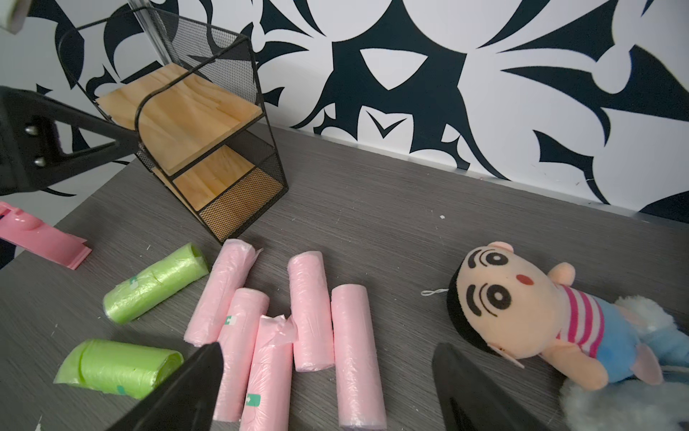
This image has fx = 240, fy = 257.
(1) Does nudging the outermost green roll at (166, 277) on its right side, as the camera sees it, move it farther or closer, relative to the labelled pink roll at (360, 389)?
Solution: farther
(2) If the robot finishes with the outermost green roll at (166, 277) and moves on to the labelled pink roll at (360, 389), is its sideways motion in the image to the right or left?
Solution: right
